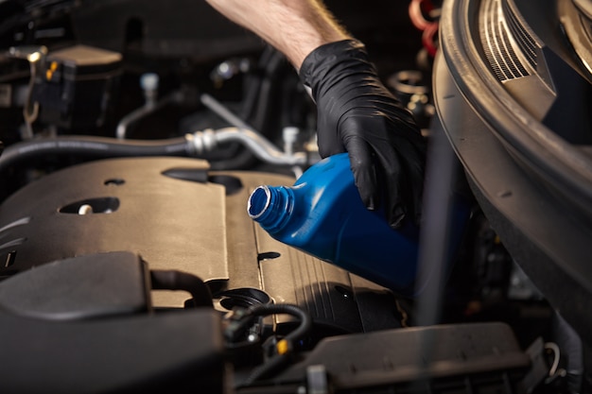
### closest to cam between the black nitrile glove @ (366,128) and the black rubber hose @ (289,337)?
The black rubber hose

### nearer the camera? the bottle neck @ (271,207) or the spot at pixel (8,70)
The bottle neck @ (271,207)

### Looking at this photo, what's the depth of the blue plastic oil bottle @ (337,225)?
976mm

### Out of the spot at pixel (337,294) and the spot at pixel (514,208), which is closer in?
The spot at pixel (514,208)

